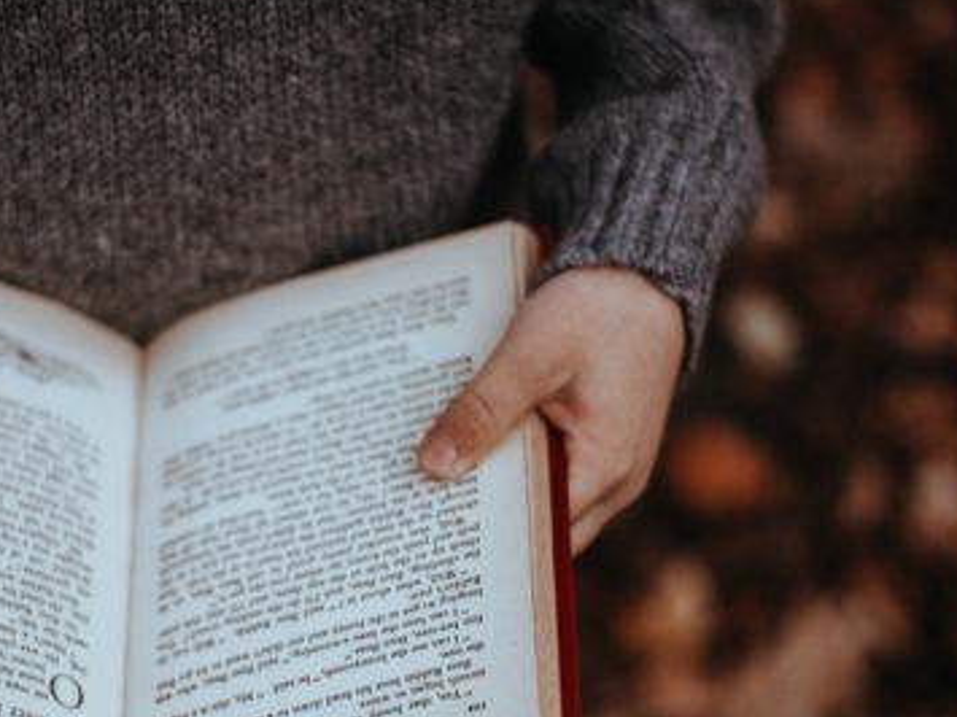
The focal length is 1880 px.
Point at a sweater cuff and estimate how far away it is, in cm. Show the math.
Pixel: (653, 198)
Edges: (545, 216), (761, 176)
Span in the image = sqrt((761 - 545)^2 + (216 - 176)^2) = 220 px
Real span: about 6.4 cm
Depth = focal length * real span / span in the image = 1880 * 6.4 / 220 = 54.7 cm
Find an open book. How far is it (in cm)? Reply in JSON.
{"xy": [117, 553], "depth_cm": 54.7}
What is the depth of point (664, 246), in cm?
53.5
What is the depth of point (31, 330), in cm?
56.5
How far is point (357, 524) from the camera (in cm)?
52.2
